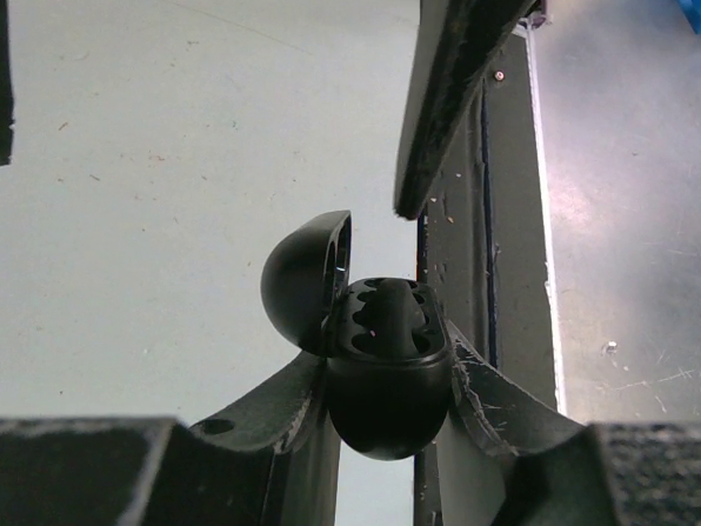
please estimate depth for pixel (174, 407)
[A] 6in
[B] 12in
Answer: B
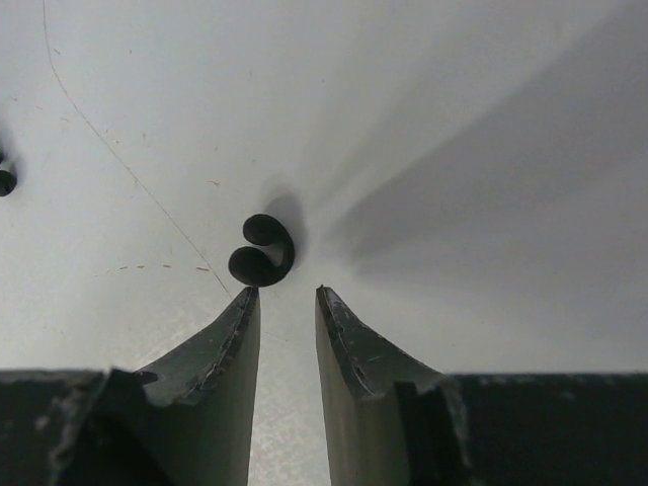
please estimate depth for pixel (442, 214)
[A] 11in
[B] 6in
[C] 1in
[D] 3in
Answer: B
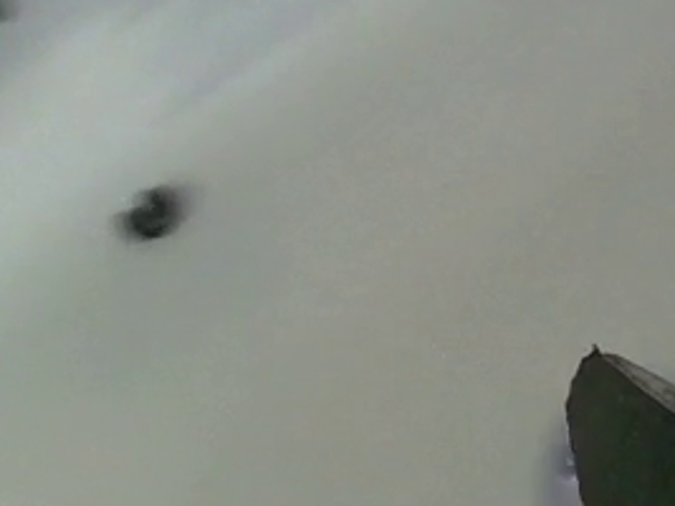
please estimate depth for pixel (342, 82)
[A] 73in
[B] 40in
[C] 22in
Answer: C
